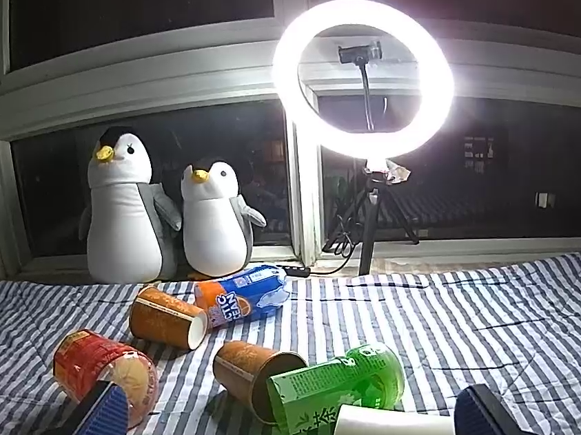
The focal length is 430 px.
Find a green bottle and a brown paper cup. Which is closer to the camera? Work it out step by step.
Green bottle: pixel (365, 378), depth ≈ 38.1 cm
Brown paper cup: pixel (167, 319), depth ≈ 52.4 cm
Comparison: 38.1 < 52.4
Closer: green bottle
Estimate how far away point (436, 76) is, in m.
0.524
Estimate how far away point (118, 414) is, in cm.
11.2
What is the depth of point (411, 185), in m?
0.822
